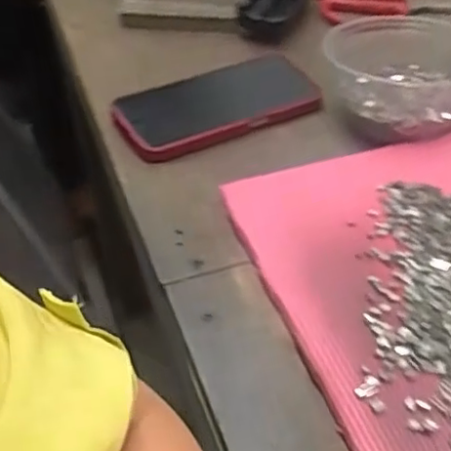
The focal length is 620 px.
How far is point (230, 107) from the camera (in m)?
0.518
